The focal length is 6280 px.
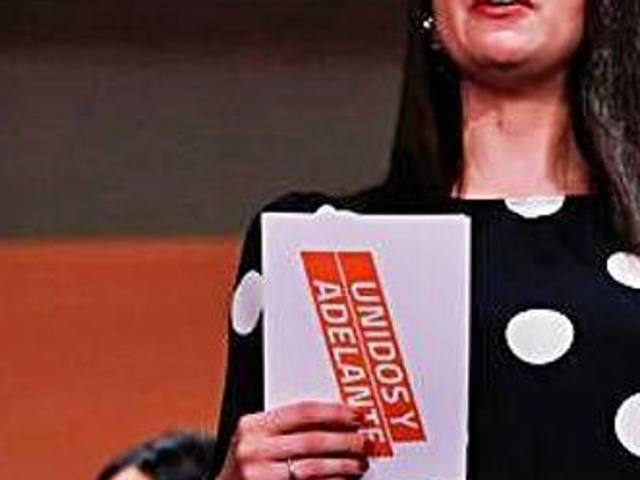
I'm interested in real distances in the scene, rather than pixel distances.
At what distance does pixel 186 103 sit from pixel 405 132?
6567 mm

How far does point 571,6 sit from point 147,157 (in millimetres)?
6645

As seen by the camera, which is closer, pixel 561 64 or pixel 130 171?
pixel 561 64

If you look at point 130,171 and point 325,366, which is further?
point 130,171

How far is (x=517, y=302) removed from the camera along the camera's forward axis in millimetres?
4365

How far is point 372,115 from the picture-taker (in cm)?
1115

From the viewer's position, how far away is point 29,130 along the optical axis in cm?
1128

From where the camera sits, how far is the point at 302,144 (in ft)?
36.7

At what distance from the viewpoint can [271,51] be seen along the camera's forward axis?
11242 millimetres

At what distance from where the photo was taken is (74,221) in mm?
11244

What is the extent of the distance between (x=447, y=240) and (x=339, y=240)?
75 millimetres

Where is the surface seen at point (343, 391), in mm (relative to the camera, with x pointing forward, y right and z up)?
(4193, 15, -101)

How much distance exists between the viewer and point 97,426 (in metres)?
11.1

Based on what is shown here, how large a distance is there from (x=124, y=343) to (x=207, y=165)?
350mm

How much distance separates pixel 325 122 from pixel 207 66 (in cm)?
25

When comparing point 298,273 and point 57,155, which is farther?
point 57,155

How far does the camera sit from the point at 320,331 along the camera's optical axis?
417cm

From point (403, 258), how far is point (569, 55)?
527 mm

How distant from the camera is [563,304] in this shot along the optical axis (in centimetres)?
436

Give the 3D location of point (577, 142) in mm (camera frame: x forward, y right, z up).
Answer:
(4645, 190, 72)

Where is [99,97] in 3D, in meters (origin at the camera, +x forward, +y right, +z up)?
(11.27, -0.39, 0.25)
